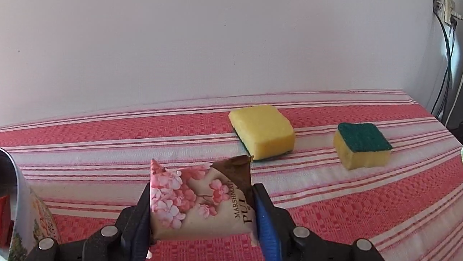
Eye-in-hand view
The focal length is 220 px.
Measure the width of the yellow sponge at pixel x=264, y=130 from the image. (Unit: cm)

5.5cm

